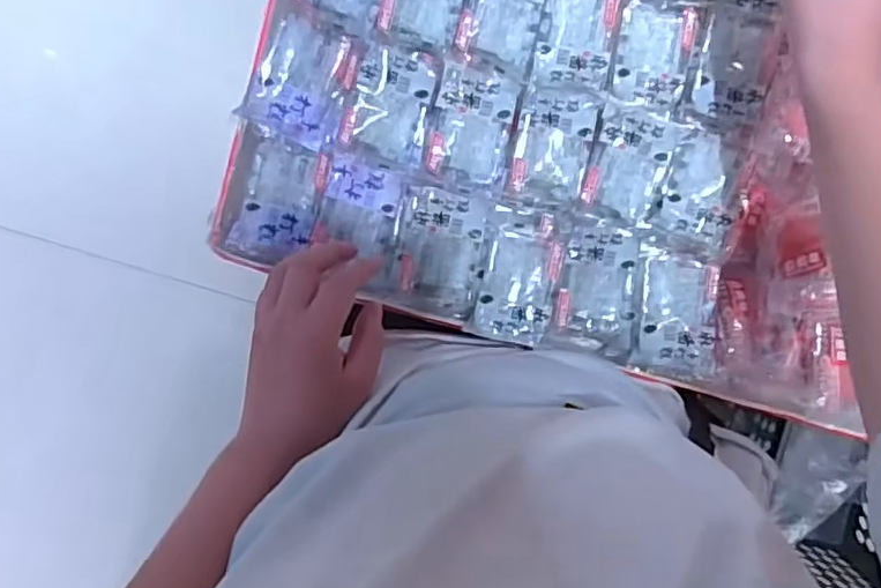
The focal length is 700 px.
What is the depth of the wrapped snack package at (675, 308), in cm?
57.9
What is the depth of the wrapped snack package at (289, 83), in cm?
57.1
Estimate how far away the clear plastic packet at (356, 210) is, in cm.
58.9
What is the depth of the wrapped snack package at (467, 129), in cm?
57.7
